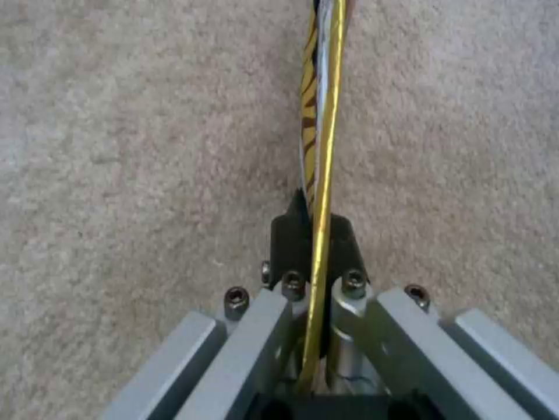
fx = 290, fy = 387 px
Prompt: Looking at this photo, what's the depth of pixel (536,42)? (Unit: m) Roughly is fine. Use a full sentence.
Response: From the viewpoint of this photo, pixel (536,42) is 0.20 m away.

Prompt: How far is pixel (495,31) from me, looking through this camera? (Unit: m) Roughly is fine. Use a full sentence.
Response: Pixel (495,31) appears at a camera distance of 0.19 m.

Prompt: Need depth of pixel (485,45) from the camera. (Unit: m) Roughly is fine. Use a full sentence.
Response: Pixel (485,45) sits 0.19 m from the camera.

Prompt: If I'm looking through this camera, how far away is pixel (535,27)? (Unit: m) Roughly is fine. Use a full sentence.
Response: The camera is separated from pixel (535,27) by 0.20 m.

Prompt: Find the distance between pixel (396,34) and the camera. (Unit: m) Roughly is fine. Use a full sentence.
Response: Looking through the camera, pixel (396,34) is about 0.18 m away.

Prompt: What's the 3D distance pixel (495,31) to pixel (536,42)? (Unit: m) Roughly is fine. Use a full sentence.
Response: The real-world distance between pixel (495,31) and pixel (536,42) is approximately 0.03 m.

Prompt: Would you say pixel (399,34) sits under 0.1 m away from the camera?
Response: no

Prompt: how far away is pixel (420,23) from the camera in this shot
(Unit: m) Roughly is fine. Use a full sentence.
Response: The camera is separated from pixel (420,23) by 0.19 m.

